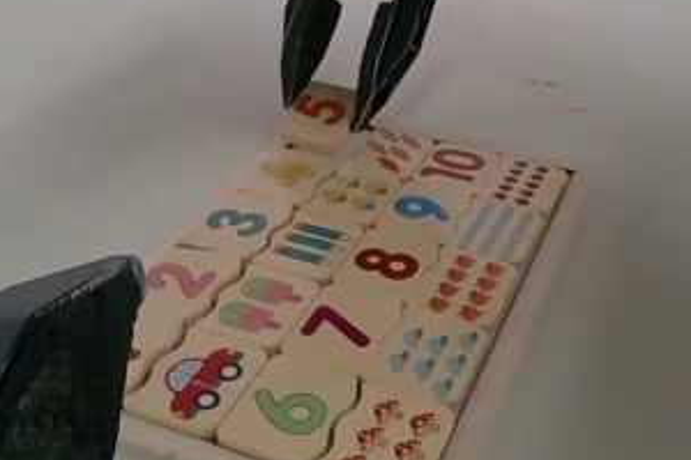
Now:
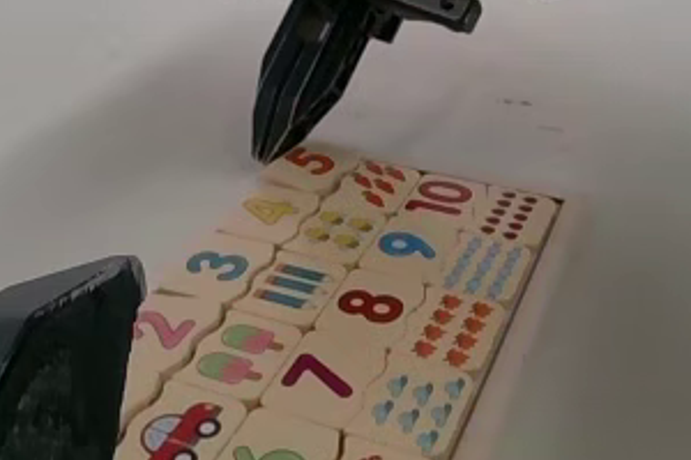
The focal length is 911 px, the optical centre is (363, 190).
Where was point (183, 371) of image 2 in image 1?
[205, 319]
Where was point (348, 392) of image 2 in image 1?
[366, 342]
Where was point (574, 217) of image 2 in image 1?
[585, 187]
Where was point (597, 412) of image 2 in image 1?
[607, 374]
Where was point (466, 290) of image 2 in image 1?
[479, 251]
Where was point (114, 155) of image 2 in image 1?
[145, 116]
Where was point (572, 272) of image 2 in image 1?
[588, 243]
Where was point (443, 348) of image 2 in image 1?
[457, 304]
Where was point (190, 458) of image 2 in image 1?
[213, 399]
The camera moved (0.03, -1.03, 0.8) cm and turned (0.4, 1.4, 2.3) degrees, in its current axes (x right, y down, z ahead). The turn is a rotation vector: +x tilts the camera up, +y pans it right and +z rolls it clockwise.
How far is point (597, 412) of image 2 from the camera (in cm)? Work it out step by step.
In image 1: (607, 374)
Lens distortion: small
With the camera's turn undone = (607, 374) rotated by (-0.4, -1.4, -2.3) degrees = (591, 370)
Parallax in y = 370 - 412 = -42 px
Pixels from centre = 370 - 190 = 180 px
Depth = (focal length × move down - pixels from centre × move ahead) / parallax = (911 × (-1.03) - 180 × 0.8) / (-42) = (-938.33 - 144) / (-42) = -1082.33 / (-42) = 25.8 cm
